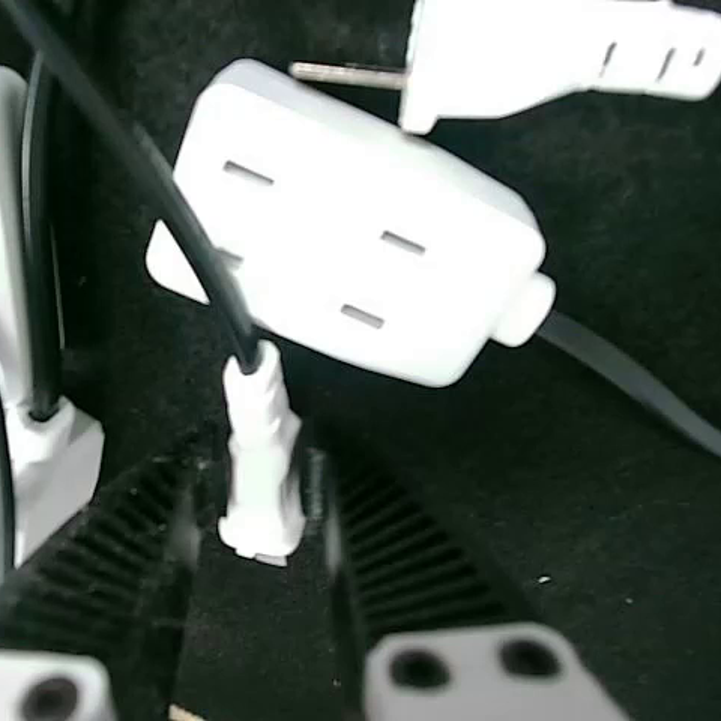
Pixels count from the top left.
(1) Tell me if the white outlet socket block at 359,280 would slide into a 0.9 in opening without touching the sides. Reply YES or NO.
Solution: NO
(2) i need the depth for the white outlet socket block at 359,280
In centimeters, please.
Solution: 10.1 cm
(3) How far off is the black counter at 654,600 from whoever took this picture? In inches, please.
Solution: 6.1 in
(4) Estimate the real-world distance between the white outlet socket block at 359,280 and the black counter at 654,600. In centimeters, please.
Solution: 11.2 cm
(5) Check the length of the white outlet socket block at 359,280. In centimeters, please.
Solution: 6.1 cm
